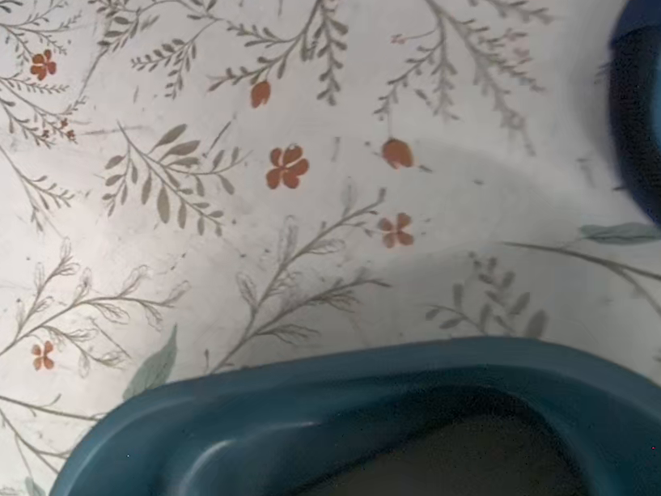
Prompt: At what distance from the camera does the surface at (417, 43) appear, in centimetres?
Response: That's 21.7 cm.

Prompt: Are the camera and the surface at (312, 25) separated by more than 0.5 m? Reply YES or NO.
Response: NO

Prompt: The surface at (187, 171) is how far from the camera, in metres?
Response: Depth: 0.215 m.

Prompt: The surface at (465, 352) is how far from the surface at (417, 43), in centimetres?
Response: I'd say 12.4 cm.

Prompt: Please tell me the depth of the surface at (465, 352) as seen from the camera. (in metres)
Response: The surface at (465, 352) sits about 0.133 m away.

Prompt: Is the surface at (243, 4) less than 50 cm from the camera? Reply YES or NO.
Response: YES

